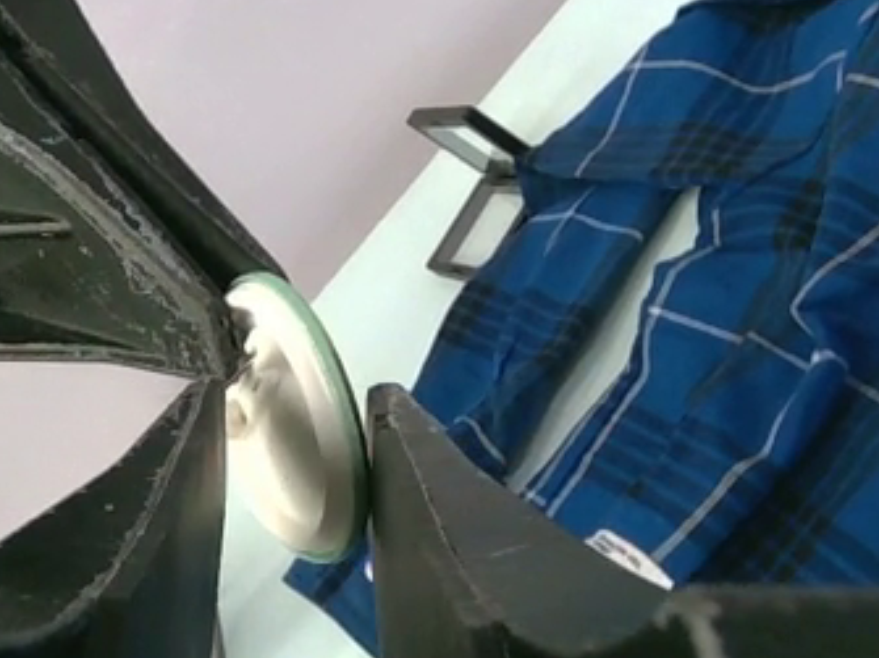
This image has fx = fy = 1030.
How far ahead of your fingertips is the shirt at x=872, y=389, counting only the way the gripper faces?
Something like 4.1 in.

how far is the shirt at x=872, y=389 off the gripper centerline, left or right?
I'd say 7.5 in to the right.

